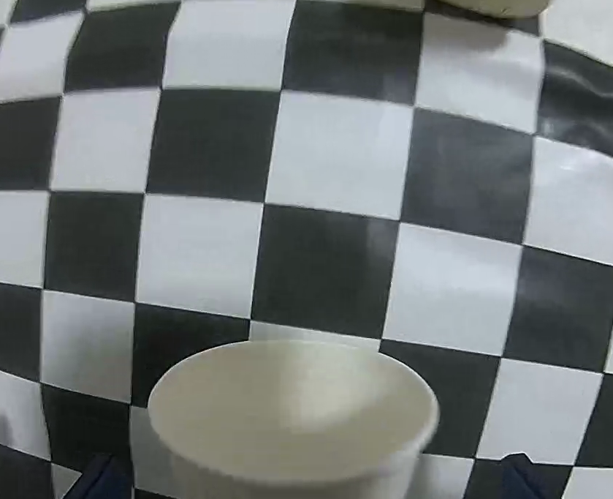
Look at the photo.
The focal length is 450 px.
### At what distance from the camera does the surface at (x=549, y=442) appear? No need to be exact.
The camera is 142 mm from the surface at (x=549, y=442).

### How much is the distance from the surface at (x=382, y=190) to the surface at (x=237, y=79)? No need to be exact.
63 mm or so.

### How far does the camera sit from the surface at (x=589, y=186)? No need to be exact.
138 mm from the camera.

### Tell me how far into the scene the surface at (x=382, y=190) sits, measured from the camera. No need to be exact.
Maybe 146 mm.

